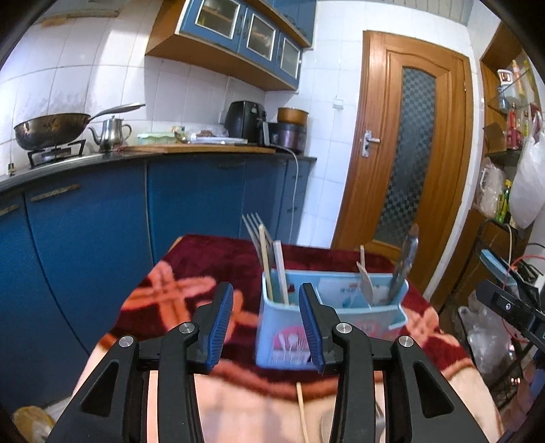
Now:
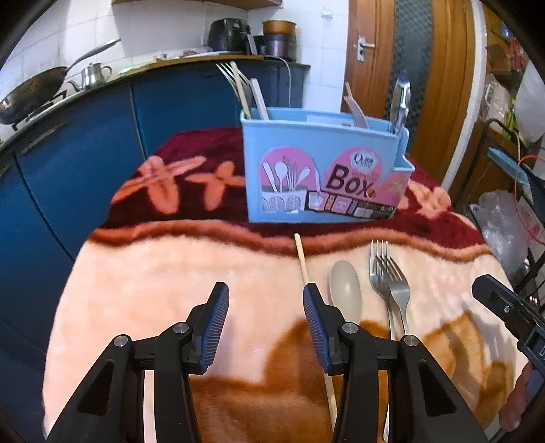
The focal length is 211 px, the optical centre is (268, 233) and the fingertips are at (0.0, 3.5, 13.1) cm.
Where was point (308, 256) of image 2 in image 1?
[306, 402]
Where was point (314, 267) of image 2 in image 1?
[310, 411]
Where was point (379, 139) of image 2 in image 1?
[380, 314]
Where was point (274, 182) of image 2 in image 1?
[285, 345]
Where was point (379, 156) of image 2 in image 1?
[377, 324]
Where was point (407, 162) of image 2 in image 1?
[402, 313]
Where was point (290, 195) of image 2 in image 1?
[297, 353]
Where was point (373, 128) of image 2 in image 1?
[376, 287]
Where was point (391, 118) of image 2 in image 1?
[394, 268]
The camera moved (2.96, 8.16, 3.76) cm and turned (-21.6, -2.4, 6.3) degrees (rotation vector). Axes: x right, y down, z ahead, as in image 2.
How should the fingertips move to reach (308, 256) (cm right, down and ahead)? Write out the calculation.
In image 1: (306, 402)
Lens distortion: too large to triangulate
Estimated depth ≈ 18.8 cm
Right of the camera ≈ 3.7 cm
Down from the camera ≈ 2.2 cm
From the fingertips = (right, down, depth) - fingertips = (3.7, 2.2, 18.8) - (0.0, 3.5, 13.1) = (3.7, -1.3, 5.7) cm
Between the fingers? no
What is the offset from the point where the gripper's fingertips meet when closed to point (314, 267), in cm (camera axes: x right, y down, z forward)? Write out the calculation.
In image 1: (310, 411)
Lens distortion: too large to triangulate
Estimated depth ≈ 17.9 cm
Right of the camera ≈ 4.0 cm
Down from the camera ≈ 3.0 cm
From the fingertips = (right, down, depth) - fingertips = (4.0, 3.0, 17.9) - (0.0, 3.5, 13.1) = (4.0, -0.5, 4.8) cm
Between the fingers? no
